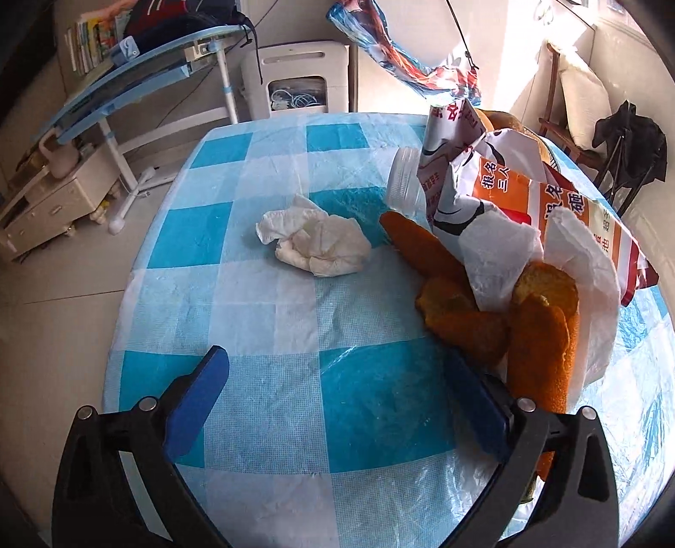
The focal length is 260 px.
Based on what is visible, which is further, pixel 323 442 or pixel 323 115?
pixel 323 115

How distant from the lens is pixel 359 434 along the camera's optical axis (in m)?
0.09

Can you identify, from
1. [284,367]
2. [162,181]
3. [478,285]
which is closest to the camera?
[478,285]

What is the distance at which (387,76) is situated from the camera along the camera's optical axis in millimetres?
706

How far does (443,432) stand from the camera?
0.298ft

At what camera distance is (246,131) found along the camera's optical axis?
23.9 centimetres

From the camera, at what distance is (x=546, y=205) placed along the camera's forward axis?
81 millimetres

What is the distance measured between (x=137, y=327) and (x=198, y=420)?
8.0 centimetres

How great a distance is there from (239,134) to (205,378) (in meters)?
0.24

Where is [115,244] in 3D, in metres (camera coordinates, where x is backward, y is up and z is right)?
(-0.765, 0.118, -0.884)

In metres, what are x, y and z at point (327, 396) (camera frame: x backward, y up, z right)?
(-0.103, -0.052, -0.004)

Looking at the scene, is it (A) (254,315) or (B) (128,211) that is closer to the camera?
(A) (254,315)

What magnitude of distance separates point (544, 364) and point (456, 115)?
0.09 metres

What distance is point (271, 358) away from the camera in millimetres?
112

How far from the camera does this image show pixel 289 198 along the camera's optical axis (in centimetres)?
17.4

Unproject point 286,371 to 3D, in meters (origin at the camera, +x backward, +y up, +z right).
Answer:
(-0.109, -0.043, -0.022)

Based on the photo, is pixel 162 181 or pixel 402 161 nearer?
pixel 402 161

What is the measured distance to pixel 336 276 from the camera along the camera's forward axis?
5.41 inches

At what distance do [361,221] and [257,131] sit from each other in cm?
17.2

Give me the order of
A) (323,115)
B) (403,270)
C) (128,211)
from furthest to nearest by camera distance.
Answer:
(128,211) > (323,115) > (403,270)

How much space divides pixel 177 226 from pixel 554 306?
0.22 m

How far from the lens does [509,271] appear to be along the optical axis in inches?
3.08

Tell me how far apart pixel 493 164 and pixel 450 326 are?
0.253 feet
